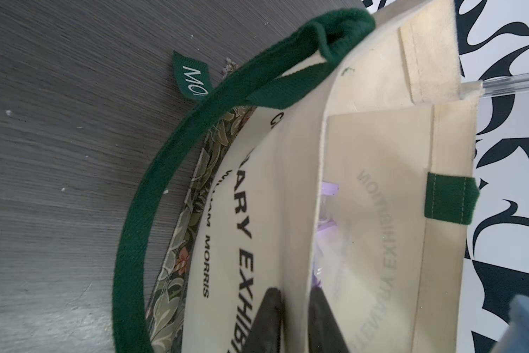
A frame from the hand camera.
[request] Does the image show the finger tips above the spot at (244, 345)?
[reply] yes
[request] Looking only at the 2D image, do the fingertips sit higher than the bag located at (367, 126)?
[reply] no
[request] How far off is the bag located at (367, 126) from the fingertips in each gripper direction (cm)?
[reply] 8.2 cm right, 1.8 cm up and 16.7 cm forward
